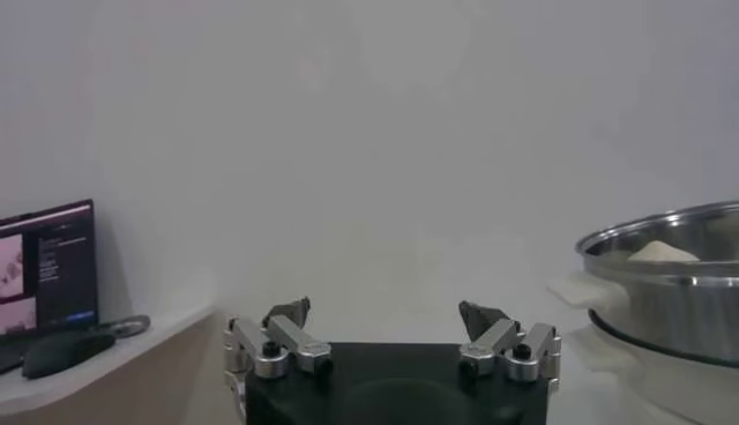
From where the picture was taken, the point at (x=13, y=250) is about 0.715 m away.
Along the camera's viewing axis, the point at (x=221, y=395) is 0.732 m out.
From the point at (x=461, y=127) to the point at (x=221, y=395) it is 0.676 m.
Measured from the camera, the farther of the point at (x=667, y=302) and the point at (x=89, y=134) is the point at (x=89, y=134).
